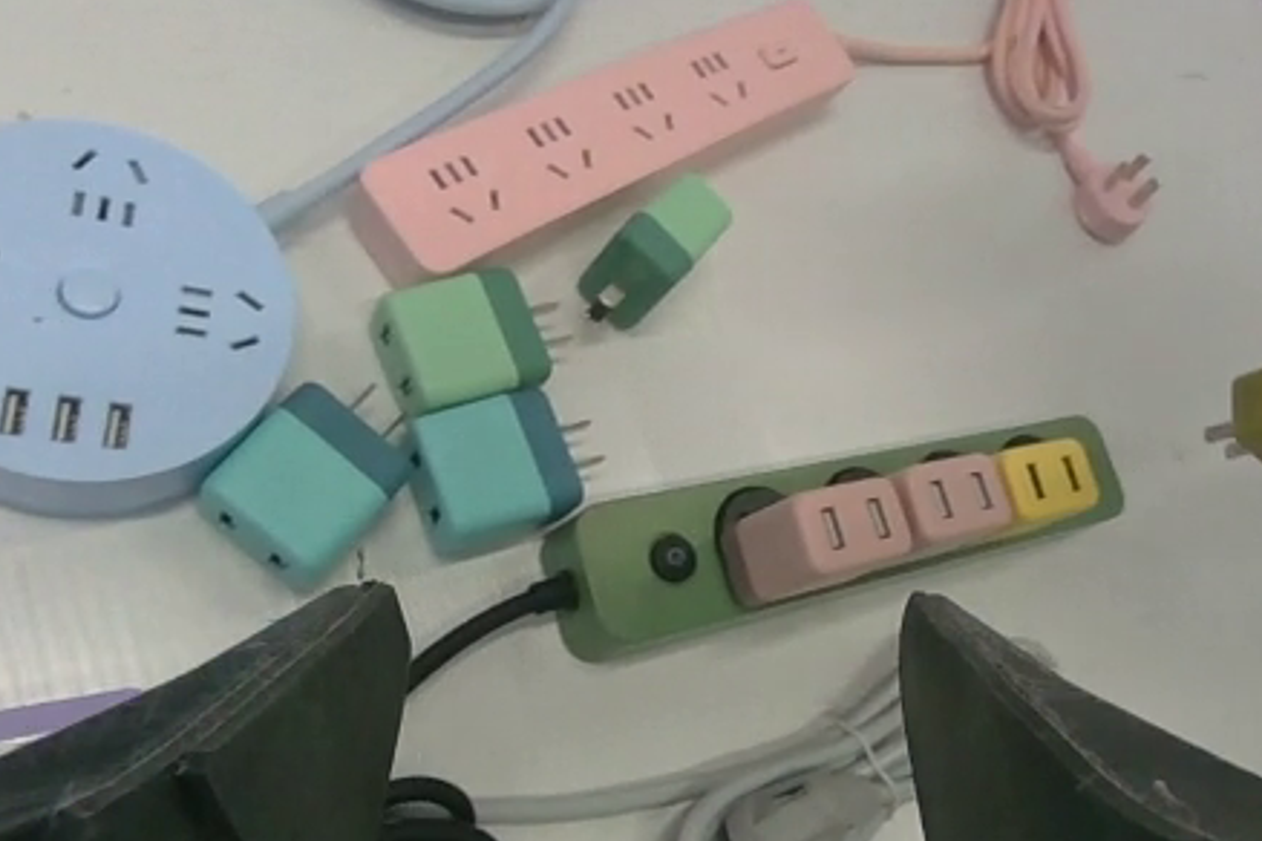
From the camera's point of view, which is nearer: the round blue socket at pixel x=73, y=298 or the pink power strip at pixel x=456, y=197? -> round blue socket
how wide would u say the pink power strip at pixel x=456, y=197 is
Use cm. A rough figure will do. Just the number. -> 4
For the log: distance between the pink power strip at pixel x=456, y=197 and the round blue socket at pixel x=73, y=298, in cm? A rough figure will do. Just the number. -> 12
